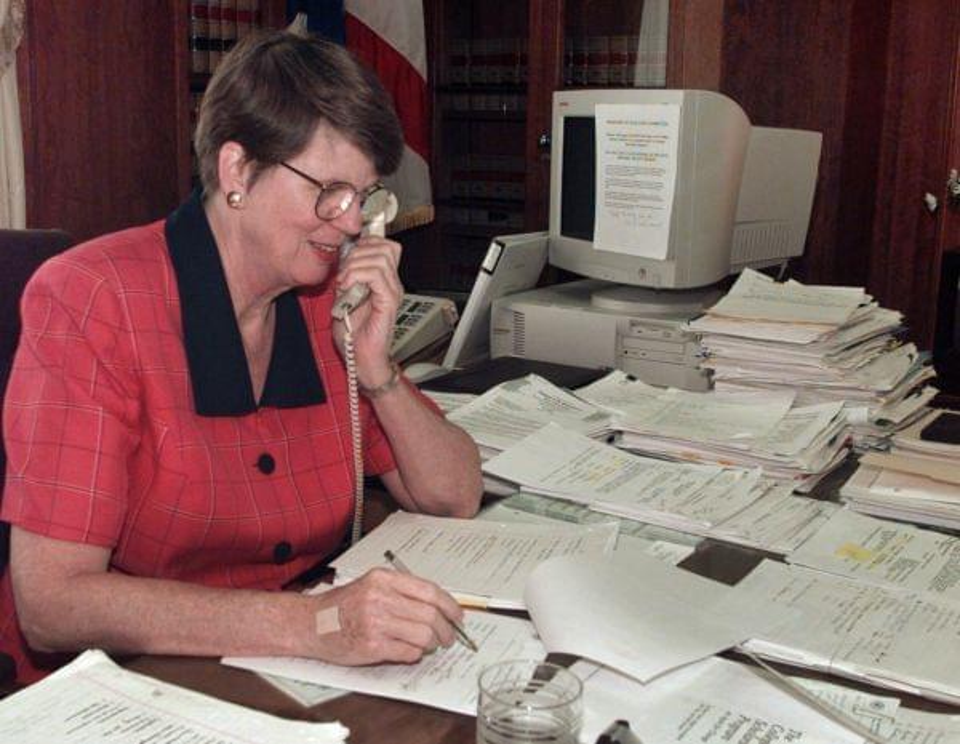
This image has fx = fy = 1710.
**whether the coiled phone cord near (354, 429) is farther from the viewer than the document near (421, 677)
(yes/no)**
yes

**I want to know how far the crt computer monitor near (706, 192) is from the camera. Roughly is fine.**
281 cm

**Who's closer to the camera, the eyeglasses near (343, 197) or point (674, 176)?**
the eyeglasses near (343, 197)

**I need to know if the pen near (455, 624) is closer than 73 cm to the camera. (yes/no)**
no

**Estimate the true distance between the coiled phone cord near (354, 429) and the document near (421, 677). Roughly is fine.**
50 cm

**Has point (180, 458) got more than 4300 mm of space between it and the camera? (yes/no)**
no

